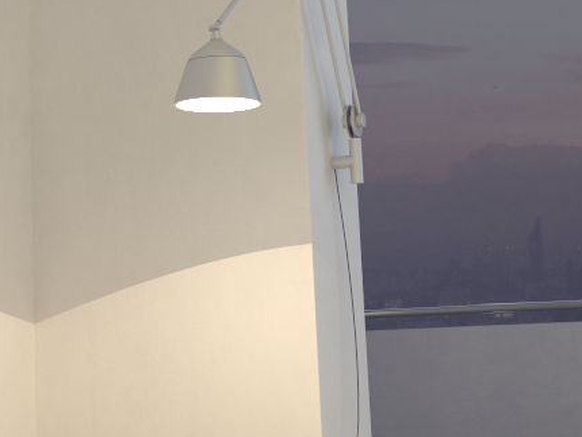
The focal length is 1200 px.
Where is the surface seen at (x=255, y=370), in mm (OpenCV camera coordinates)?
(-78, 332, 2681)

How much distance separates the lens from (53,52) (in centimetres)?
291

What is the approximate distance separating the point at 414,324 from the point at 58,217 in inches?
276

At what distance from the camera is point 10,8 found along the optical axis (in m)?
2.87

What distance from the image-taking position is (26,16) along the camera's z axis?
9.61ft

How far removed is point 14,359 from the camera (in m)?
2.81

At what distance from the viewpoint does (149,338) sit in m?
2.78

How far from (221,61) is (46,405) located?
1180 mm

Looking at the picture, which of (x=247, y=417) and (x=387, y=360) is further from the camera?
(x=387, y=360)

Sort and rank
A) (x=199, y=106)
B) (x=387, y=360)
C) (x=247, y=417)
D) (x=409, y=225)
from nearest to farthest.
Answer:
1. (x=199, y=106)
2. (x=247, y=417)
3. (x=387, y=360)
4. (x=409, y=225)

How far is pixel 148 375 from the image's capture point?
9.10 feet

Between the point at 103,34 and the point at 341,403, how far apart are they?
1032 mm

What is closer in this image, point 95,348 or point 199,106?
point 199,106

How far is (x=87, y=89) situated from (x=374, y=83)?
6.99 metres

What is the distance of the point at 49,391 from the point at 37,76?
0.75m

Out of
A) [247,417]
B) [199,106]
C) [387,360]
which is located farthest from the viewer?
[387,360]

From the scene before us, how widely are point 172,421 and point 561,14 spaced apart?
834cm

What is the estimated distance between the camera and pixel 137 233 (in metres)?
2.80

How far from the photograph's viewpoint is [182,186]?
2.76 meters

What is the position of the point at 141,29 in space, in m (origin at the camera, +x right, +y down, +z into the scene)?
(-0.35, -0.45, 2.82)

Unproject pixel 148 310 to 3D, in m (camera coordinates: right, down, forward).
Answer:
(-0.33, 0.21, 2.78)

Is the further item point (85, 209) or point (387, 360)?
point (387, 360)

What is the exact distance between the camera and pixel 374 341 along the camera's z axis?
644cm
